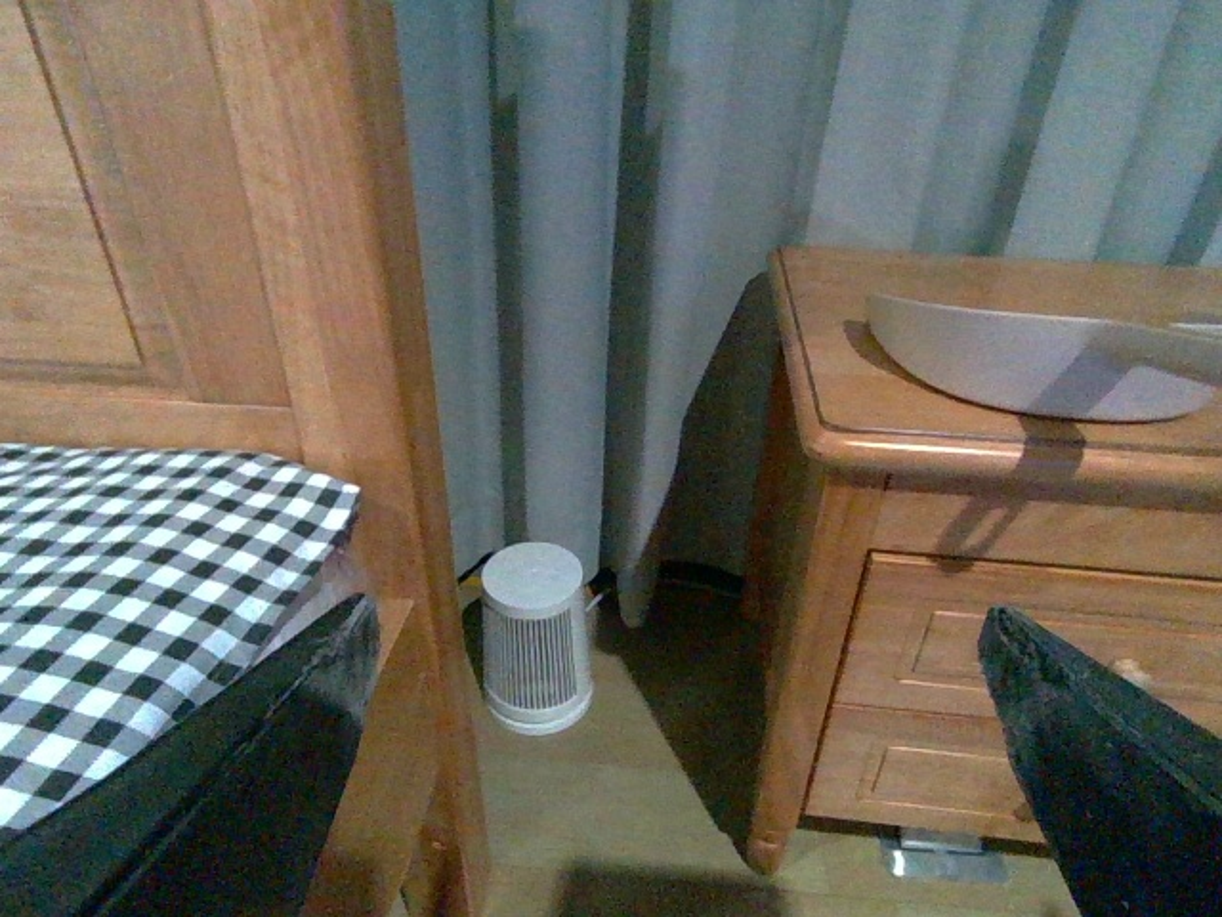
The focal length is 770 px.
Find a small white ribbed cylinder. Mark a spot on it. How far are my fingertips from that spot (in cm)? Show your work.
Where the fingertips would meet: pixel (677, 629), depth ≈ 10.2 cm
Small white ribbed cylinder: pixel (531, 635), depth ≈ 81.9 cm
Forward = object depth - fingertip depth = 81.9 - 10.2 = 71.7 cm
Right of the fingertips ≈ -9.3 cm
Down from the fingertips ≈ 15.7 cm
Distance = sqrt(forward^2 + right^2 + down^2) = sqrt(71.7^2 + (-9.3)^2 + 15.7^2) = 74.0 cm
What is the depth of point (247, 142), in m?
0.34
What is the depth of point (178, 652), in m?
0.28
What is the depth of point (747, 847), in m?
0.74
